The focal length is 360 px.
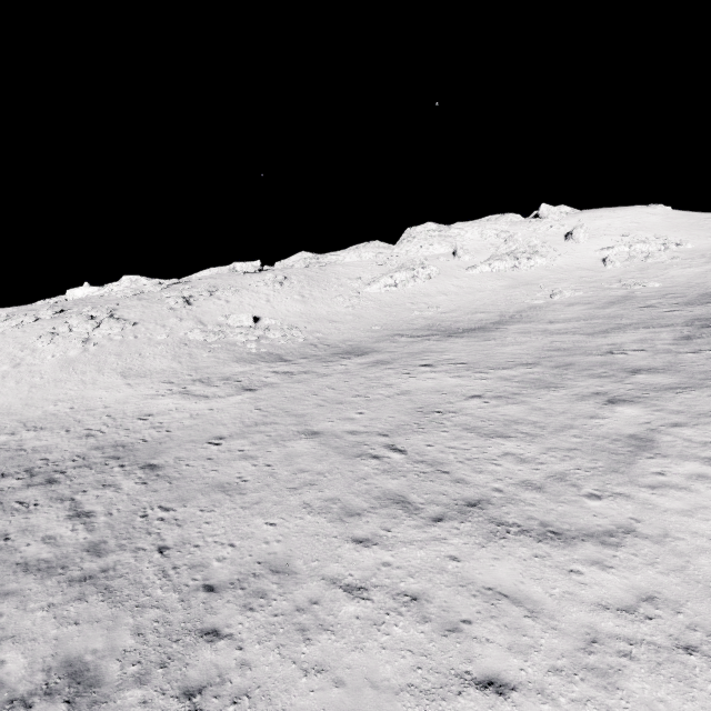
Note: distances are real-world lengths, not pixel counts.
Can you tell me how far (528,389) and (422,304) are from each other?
26610 mm

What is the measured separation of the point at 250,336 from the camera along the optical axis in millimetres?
33125

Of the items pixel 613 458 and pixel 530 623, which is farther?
pixel 613 458

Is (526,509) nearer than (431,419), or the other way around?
(526,509)

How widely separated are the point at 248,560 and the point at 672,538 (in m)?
11.2

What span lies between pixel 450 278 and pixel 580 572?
45.7 meters

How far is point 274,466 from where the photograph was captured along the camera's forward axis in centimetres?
1370

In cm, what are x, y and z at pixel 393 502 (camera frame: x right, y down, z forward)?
(122, 470, 1134)

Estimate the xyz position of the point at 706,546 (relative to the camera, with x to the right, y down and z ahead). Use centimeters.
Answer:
(886, 482, 898)

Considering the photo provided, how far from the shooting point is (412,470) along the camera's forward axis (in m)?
12.8

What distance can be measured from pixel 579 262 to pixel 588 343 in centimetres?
3287

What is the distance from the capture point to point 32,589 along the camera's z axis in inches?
356

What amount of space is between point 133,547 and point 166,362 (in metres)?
20.8

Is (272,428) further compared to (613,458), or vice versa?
(272,428)

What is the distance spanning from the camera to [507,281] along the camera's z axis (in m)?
47.6

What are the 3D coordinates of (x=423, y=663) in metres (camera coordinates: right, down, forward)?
(1.34, 6.06, 6.99)

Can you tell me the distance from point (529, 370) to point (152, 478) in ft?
63.2

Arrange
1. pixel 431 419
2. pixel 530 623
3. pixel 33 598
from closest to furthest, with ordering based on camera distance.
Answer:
pixel 530 623 → pixel 33 598 → pixel 431 419

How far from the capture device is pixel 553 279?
1812 inches

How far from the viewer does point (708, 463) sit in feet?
38.0

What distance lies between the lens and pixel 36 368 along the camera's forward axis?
27.7m

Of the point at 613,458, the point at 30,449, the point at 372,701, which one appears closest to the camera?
the point at 372,701

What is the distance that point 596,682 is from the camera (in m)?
6.51
